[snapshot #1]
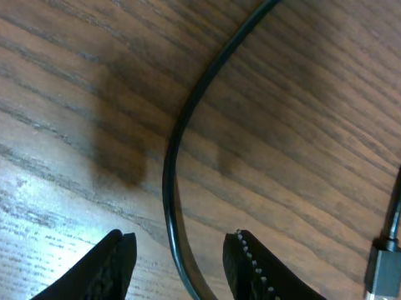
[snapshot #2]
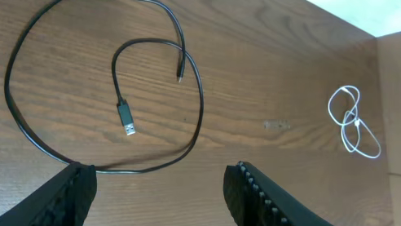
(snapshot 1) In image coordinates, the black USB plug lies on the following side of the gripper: right.
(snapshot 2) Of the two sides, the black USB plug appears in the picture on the left.
